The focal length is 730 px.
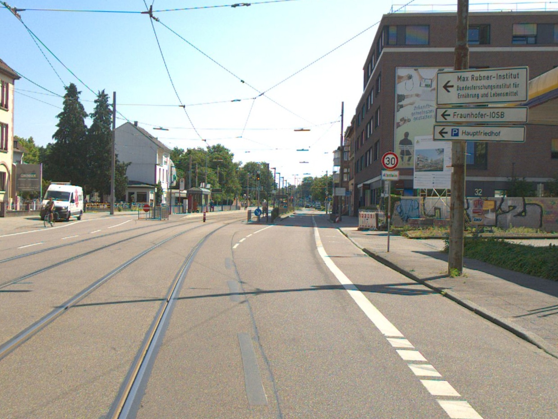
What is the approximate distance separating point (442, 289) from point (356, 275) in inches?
123

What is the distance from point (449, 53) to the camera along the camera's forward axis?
62724 millimetres

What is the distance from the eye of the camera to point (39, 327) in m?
8.76

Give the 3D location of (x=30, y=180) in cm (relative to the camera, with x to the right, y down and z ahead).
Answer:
(-2132, -235, 6236)

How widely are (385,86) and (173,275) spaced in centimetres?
5066

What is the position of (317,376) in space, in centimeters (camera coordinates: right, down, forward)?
(35, 145, 663)

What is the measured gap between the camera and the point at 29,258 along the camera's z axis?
18.7 m

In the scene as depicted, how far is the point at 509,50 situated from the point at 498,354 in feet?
192

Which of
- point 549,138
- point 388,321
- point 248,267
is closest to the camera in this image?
point 388,321

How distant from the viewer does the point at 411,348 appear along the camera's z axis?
321 inches

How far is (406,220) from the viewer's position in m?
46.3

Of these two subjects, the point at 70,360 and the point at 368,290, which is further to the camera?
the point at 368,290

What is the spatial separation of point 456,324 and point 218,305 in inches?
138

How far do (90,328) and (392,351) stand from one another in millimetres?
3623

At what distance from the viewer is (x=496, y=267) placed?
18.7 meters

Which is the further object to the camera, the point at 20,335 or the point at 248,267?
the point at 248,267

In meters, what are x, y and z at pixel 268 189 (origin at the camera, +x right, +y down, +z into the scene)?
(-0.87, -1.59, 61.11)

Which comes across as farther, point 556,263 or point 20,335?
point 556,263

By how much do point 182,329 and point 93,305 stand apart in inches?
96.4

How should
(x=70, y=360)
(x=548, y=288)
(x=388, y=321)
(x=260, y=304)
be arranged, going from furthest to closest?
1. (x=548, y=288)
2. (x=260, y=304)
3. (x=388, y=321)
4. (x=70, y=360)

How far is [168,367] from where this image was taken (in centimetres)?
645

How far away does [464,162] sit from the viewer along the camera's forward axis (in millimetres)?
62997

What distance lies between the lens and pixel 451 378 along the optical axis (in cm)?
675
